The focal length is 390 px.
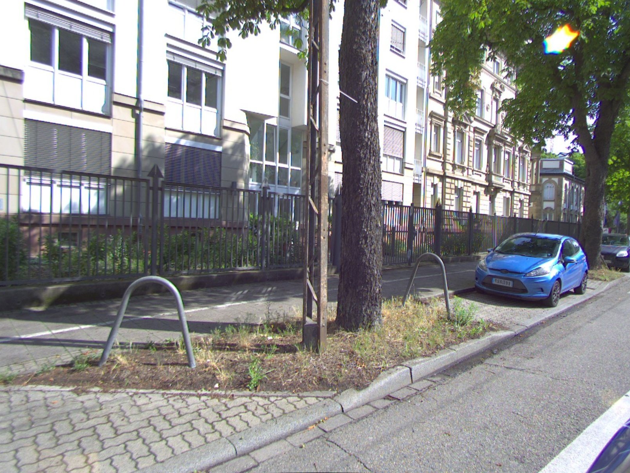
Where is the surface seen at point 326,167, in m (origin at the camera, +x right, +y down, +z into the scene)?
(0.12, -0.70, 4.13)

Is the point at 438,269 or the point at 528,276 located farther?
the point at 438,269

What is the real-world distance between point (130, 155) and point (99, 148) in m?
0.87

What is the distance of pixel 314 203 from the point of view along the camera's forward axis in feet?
13.9

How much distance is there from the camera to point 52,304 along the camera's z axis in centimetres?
605

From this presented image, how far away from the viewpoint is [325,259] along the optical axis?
4135mm

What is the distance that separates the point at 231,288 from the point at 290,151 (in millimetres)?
12903

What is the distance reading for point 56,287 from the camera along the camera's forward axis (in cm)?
611

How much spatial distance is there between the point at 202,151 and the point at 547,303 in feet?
38.1

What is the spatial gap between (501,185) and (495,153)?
253 centimetres

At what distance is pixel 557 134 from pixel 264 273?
1300 cm

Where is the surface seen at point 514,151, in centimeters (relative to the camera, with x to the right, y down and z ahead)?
(1771, -726, 3430)

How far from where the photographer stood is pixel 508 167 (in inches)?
1344

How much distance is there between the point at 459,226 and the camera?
15.5 metres

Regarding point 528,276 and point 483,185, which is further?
point 483,185

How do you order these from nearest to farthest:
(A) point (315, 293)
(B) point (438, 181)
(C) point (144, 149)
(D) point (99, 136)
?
(A) point (315, 293) < (D) point (99, 136) < (C) point (144, 149) < (B) point (438, 181)

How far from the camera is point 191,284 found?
25.0 feet

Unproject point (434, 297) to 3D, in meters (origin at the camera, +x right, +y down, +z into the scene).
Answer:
(2.48, 1.22, 8.08)

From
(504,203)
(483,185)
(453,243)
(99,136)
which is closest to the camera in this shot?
(99,136)

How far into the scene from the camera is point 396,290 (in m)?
8.26

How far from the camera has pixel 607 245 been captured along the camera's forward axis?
15767mm

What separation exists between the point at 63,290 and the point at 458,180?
83.5 ft

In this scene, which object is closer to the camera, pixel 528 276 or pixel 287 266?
pixel 528 276
